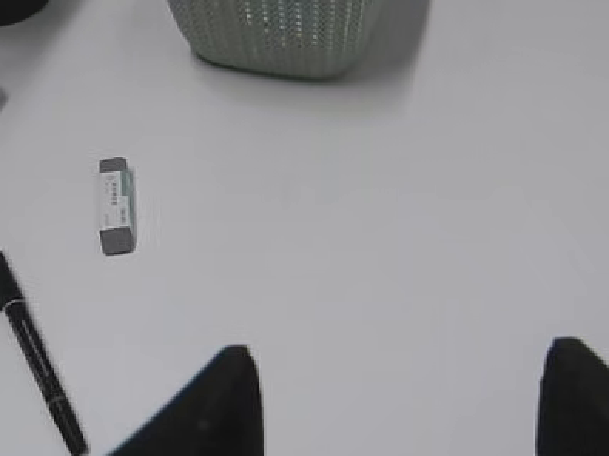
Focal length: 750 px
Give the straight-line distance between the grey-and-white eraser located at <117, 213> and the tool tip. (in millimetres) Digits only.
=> 336
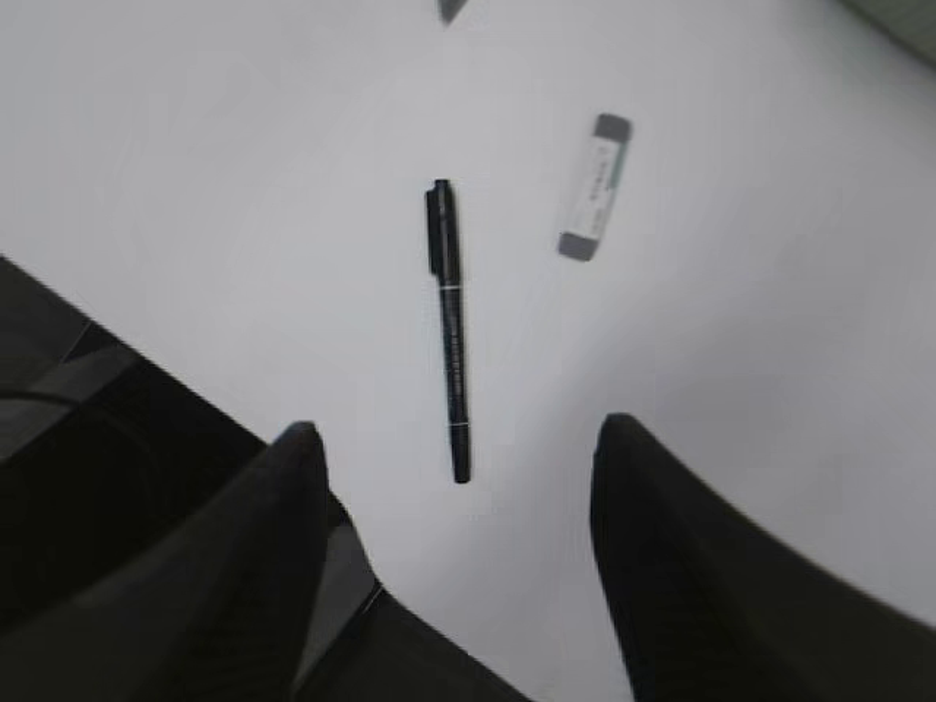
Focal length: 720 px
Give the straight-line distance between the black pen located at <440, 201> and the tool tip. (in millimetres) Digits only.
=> 209
